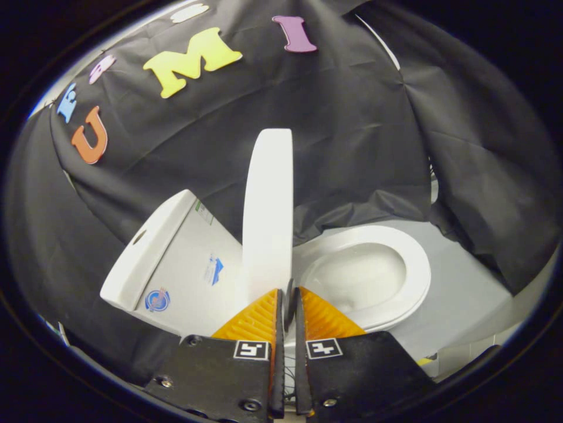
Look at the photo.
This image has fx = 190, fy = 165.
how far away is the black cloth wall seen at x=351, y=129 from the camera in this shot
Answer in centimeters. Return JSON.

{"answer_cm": 81.6}

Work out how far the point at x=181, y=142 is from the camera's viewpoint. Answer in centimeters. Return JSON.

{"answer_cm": 72.8}

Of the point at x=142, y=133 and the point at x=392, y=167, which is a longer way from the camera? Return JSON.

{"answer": "point at x=392, y=167"}

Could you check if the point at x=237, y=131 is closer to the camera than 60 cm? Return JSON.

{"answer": false}

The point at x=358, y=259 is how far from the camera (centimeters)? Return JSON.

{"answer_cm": 43.3}

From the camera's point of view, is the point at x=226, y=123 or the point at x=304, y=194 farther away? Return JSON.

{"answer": "point at x=304, y=194"}

